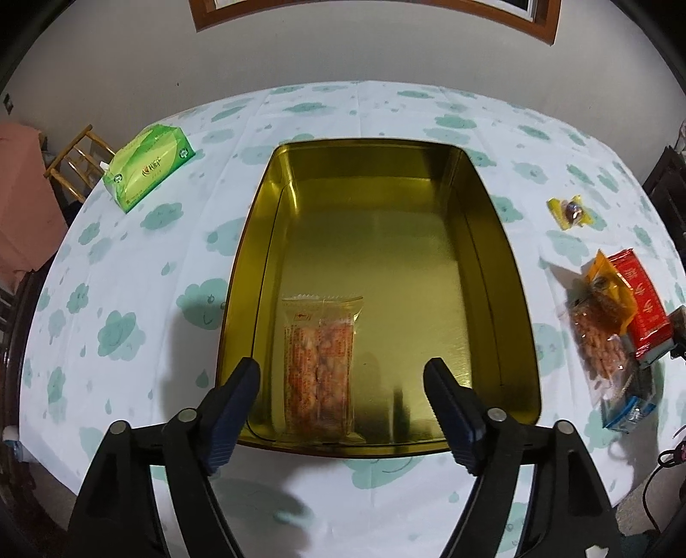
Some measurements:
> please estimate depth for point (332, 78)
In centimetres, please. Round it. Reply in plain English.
The depth is 75 cm.
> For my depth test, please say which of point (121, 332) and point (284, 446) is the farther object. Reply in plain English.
It's point (121, 332).
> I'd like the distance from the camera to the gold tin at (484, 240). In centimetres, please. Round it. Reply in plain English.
That's 18 cm.
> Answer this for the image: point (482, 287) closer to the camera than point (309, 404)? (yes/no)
No
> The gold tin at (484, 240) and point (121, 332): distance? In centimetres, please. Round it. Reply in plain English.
~33 cm
